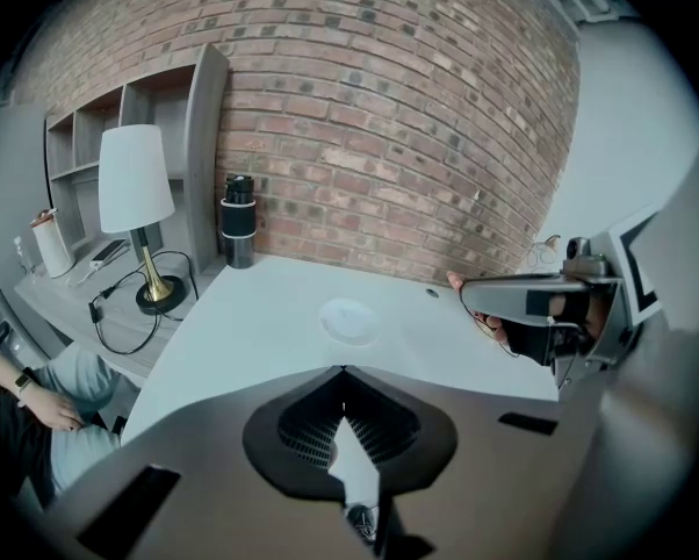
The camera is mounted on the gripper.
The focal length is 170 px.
What's the 3D distance the dark flask near [238, 220] to the spot at [287, 184]? Report lengths in centimeters. A rough figure will do. Leave out the unit.
18

How far into the scene is the spot at [287, 184], counting from the camera? Report lengths in centimeters. A rough figure will do. Leave out the unit.
45

What's the camera's distance to the dark flask near [238, 220]? Report lengths in centimeters. A rough figure will do. Leave out the unit.
38

Is it the spot at [480, 199] or the spot at [283, 366] that's farther from the camera?
spot at [480, 199]

Need to know if the spot at [350, 122] is further from the camera than the spot at [281, 253]. Answer yes or no.
no

camera to the spot at [267, 339] distance pls
Report lengths in centimeters. A rough figure will do. Leave out the unit.
31

